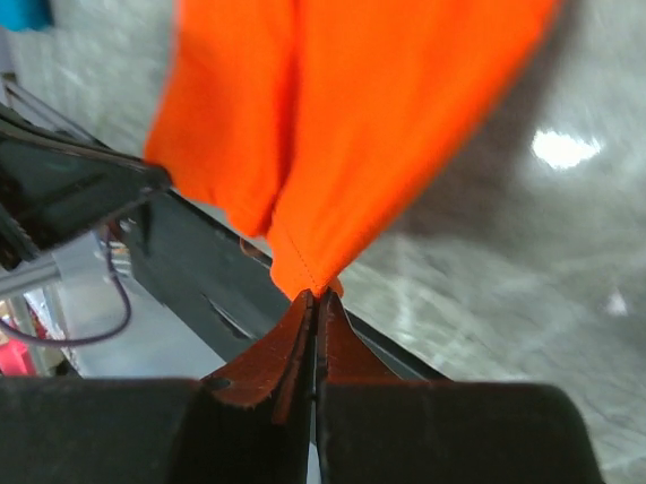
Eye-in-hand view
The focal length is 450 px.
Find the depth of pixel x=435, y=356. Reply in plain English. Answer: The range from the camera to pixel x=435, y=356 is 20.9 cm.
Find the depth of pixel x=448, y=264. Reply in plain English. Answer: The range from the camera to pixel x=448, y=264 is 18.8 cm.
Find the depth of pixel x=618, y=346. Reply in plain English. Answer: The range from the camera to pixel x=618, y=346 is 14.8 cm.
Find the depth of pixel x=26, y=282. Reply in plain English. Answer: The range from the camera to pixel x=26, y=282 is 70.7 cm.
